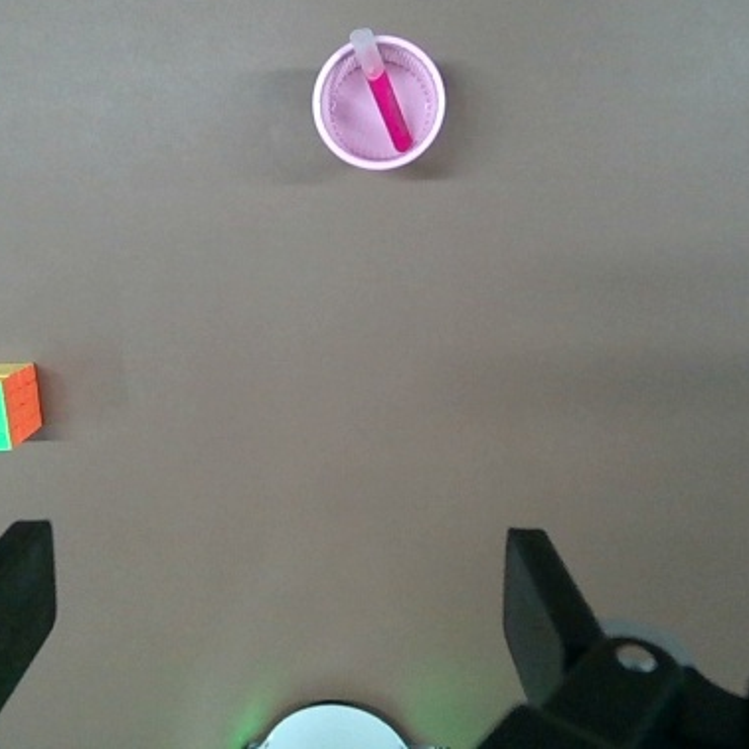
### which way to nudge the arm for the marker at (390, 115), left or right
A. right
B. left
A

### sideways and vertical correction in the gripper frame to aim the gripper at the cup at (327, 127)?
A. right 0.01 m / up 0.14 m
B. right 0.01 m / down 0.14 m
A

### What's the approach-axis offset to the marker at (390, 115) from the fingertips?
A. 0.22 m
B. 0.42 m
B

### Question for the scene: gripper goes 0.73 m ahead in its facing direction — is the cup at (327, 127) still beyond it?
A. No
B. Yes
A

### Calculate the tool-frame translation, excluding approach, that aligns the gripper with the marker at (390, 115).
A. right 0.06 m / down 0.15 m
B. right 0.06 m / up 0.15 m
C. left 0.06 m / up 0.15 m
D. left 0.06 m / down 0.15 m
B

